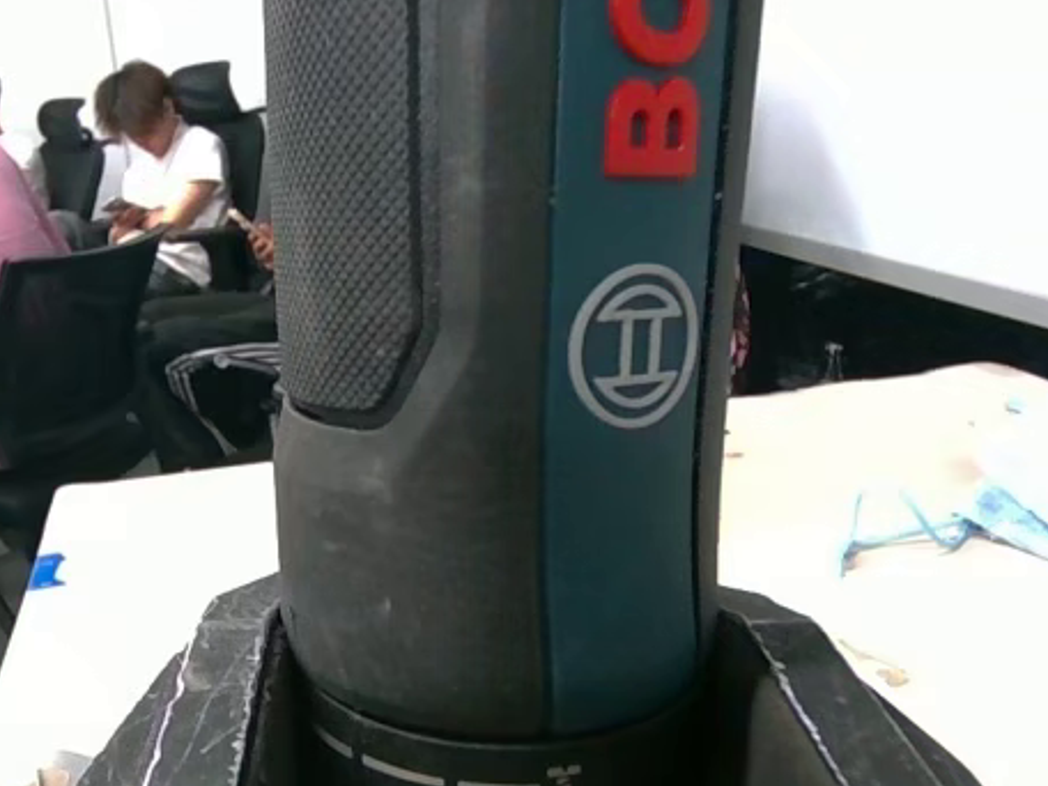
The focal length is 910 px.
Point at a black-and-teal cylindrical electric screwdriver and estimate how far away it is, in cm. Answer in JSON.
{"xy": [509, 129], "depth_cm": 5.7}
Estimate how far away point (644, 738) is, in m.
0.073
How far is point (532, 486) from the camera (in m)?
0.062
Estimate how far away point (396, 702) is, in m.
0.069
